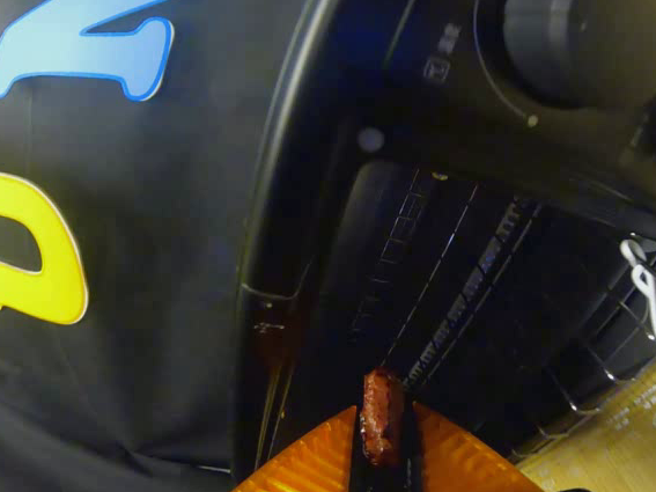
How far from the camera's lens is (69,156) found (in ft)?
1.23

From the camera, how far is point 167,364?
1.745ft

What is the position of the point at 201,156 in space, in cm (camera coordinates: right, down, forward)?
(-14.5, -11.3, 39.3)

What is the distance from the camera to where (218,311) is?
1.667 feet

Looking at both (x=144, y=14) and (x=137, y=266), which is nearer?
(x=144, y=14)

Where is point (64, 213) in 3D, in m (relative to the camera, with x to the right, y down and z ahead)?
(-0.366, -0.052, 0.414)

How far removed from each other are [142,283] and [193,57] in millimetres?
336

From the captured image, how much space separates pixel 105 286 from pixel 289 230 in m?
0.51

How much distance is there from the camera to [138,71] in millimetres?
332

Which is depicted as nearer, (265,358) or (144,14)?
(265,358)

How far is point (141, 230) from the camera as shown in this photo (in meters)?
0.44

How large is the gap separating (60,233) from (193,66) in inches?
11.83

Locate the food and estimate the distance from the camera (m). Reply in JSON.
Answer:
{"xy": [382, 413], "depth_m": 0.104}

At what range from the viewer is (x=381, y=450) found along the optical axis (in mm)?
93

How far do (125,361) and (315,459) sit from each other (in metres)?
0.56

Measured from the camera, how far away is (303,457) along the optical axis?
95 millimetres

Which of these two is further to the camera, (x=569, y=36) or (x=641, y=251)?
(x=641, y=251)

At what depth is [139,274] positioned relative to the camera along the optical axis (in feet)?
1.53
